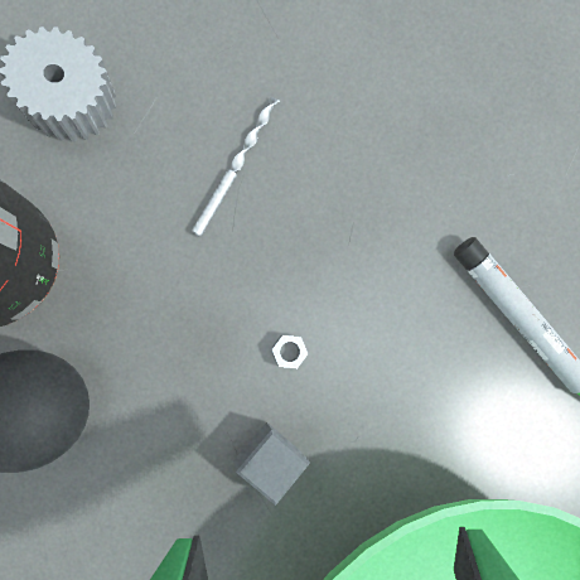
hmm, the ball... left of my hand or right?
left
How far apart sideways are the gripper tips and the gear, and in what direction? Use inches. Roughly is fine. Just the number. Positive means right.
-4
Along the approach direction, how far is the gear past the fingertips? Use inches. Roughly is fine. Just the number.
4
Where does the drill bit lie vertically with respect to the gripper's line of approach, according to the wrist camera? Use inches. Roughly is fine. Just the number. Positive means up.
3
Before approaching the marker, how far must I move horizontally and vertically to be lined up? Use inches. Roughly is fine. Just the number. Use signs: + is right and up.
[4, 0]
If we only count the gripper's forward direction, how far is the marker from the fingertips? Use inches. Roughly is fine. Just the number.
4
